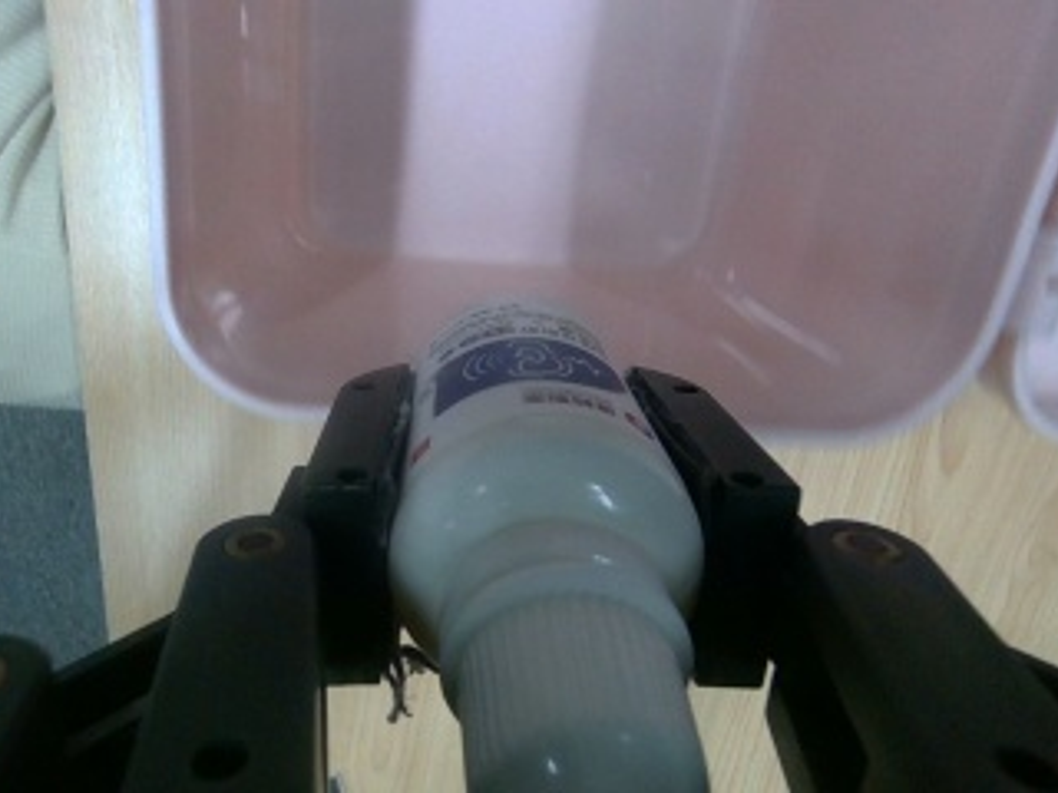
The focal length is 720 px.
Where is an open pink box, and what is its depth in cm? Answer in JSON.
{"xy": [226, 351], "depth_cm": 14.0}
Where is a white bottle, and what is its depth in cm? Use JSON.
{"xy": [540, 546], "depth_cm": 6.5}
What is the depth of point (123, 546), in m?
0.293
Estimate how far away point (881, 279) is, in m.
0.166
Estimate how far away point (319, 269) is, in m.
0.235
